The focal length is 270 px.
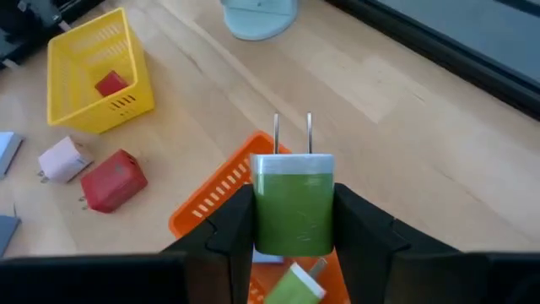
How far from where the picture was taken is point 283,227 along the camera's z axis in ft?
0.288

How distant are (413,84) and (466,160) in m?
0.095

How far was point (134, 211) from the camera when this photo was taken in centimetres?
29.7

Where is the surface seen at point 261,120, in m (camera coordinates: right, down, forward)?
(-0.009, -0.034, 0.313)

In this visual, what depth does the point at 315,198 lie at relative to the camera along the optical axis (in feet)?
0.285

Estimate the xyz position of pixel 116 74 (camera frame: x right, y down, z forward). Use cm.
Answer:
(-20.6, -10.2, 36.8)

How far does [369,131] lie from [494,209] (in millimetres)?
123

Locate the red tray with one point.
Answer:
(220, 197)

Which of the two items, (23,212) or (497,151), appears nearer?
(497,151)

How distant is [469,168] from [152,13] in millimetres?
482

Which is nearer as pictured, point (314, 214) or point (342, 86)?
point (314, 214)

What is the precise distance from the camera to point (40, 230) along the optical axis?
31.2cm

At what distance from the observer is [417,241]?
6.2 centimetres

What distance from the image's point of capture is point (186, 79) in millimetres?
364

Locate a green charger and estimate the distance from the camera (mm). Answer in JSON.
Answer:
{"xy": [293, 198], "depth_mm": 87}

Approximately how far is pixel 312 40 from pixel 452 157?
21.0 centimetres

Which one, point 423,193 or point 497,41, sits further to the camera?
point 497,41

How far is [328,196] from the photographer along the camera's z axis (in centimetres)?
8.8

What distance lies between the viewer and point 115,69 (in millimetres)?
403
